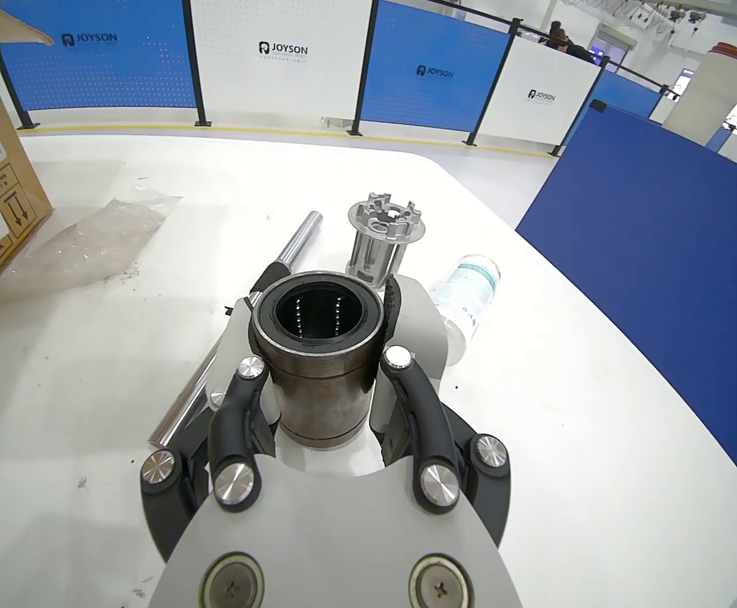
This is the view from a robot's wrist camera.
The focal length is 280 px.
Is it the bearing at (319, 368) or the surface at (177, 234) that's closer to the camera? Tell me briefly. Going with the bearing at (319, 368).
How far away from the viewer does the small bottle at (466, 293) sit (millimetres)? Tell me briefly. About 175 mm from the camera.
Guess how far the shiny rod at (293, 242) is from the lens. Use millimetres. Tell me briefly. Around 240 mm.
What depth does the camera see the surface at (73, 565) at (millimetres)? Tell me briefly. Depth: 89 mm.
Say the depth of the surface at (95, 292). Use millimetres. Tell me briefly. 183 mm, roughly.
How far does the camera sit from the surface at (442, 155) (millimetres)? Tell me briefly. 2692 mm, roughly.
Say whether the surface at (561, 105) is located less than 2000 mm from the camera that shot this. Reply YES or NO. NO
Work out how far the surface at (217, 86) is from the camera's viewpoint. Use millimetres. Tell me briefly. Maybe 2197 mm.
